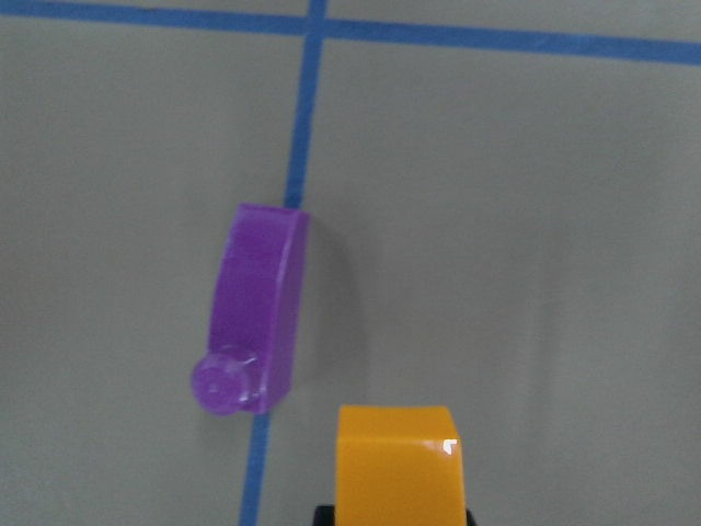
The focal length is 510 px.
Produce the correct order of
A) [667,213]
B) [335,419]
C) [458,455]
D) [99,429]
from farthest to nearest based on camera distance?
1. [99,429]
2. [335,419]
3. [667,213]
4. [458,455]

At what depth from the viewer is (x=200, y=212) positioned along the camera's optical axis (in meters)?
0.270

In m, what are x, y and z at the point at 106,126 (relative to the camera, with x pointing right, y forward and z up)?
(-0.135, 0.279, 0.074)

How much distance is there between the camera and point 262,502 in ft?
0.883

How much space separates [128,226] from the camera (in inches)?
10.97

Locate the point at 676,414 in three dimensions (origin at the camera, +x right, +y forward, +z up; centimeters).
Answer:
(14.8, 23.0, -7.0)

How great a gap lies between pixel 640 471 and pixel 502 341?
0.086m

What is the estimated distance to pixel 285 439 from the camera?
0.869ft

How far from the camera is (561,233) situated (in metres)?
0.237

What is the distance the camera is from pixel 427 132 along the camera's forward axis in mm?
247

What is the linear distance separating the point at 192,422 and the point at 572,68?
0.858 feet

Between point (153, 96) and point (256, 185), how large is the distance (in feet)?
0.251

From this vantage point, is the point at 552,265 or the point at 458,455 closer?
the point at 458,455

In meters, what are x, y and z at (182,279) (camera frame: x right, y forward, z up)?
(-0.091, 0.273, -0.010)

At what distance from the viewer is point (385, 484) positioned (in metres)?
0.126

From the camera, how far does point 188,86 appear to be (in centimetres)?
26.9

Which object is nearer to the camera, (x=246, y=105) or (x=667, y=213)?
(x=667, y=213)

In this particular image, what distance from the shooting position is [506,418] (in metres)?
0.243

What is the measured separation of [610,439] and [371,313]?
125mm

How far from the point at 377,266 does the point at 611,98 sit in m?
0.133

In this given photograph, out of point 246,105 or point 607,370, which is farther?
point 246,105

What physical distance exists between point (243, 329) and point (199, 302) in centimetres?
4.3

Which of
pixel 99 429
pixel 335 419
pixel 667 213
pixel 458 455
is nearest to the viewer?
pixel 458 455
